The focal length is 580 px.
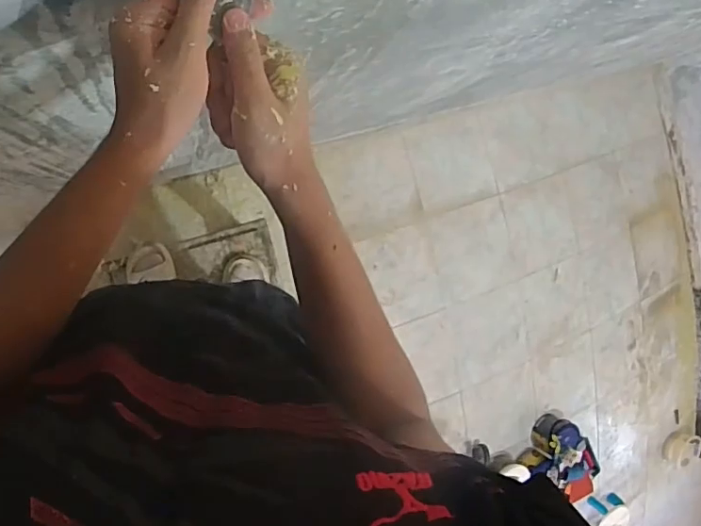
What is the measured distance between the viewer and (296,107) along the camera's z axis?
388 millimetres

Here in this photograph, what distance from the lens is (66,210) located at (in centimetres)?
34.7

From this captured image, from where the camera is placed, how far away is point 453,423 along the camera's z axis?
2.63m

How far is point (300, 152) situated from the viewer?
405 millimetres

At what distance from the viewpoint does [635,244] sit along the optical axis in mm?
2865

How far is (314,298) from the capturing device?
0.43m
